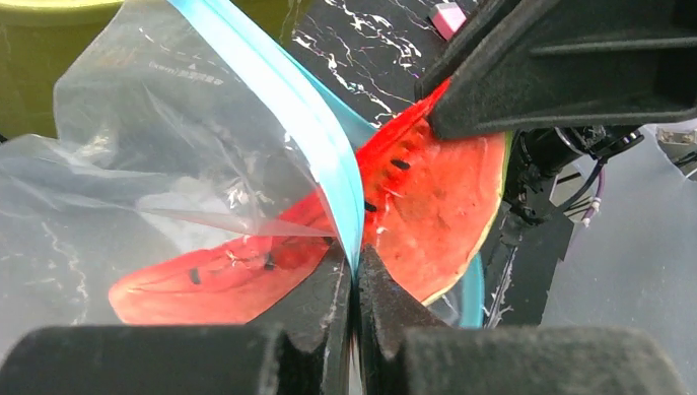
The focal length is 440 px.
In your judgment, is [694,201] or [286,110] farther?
[694,201]

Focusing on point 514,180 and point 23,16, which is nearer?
point 23,16

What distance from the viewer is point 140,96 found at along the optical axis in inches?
6.34

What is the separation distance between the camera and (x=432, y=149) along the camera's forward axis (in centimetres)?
14.5

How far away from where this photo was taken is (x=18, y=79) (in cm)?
23.7

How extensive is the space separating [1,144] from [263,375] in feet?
1.209

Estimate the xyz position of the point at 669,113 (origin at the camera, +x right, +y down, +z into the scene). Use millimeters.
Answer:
(99, -26, 131)

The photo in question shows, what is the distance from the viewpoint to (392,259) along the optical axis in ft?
0.504

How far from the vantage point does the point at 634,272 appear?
0.544 meters

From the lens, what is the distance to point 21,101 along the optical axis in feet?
0.844

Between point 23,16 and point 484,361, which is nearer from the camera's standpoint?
point 484,361

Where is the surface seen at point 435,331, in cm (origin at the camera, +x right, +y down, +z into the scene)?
(0.7, 1.0, 3.4)

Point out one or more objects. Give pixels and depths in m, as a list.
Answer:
- zipper (284,102): 0.119 m

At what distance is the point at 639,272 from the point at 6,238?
0.657 metres

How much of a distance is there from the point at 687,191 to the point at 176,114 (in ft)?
2.635

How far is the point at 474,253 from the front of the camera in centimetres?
15.4

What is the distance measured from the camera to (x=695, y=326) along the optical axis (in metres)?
0.548

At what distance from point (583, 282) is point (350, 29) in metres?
0.401
